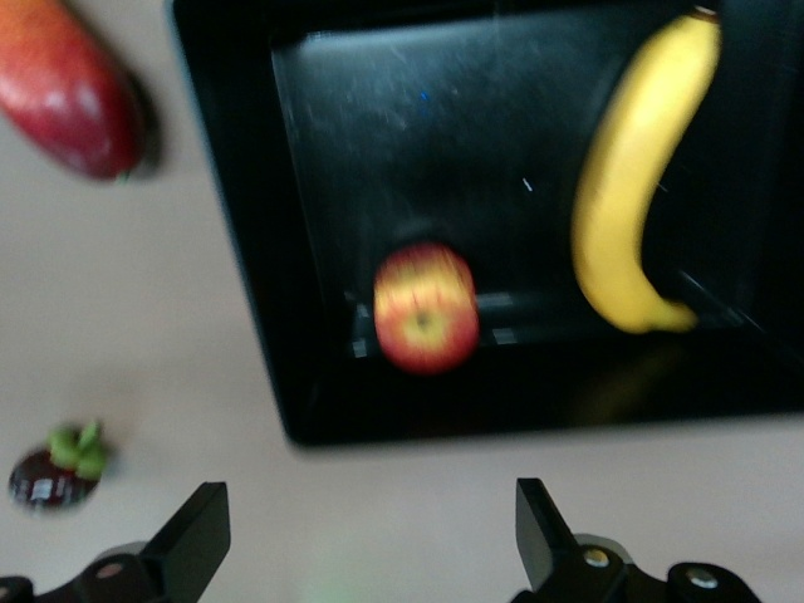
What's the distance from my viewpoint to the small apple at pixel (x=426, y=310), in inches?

Roughly 11.2 in.

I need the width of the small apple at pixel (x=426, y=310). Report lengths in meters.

Close to 0.061 m.

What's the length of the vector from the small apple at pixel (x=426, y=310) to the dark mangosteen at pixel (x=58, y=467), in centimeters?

Around 32.7 cm.

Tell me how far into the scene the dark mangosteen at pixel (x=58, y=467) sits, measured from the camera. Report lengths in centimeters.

Somewhere near 38.1 cm.

